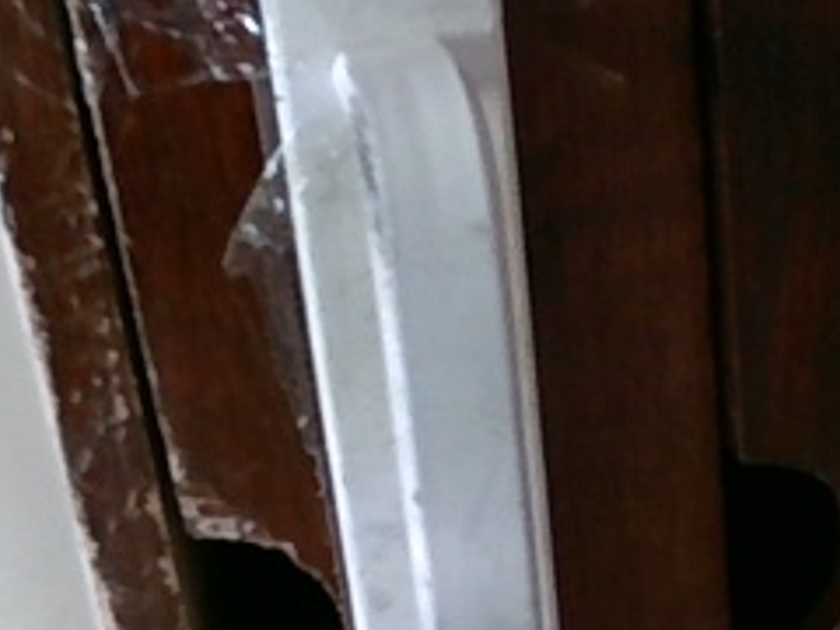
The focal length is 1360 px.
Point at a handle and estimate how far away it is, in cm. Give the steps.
Position in the image: (432, 565)
Edges: (331, 489), (540, 470)
Size in pixels = √((540 − 331)² + (489 − 470)²) = 210 px
True size ≈ 3.0 cm
Depth = focal length × true size / size in pixels = 1360 × 3.0 / 210 = 19.4 cm
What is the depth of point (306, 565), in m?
0.200
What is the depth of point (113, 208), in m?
0.178
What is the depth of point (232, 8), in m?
0.170
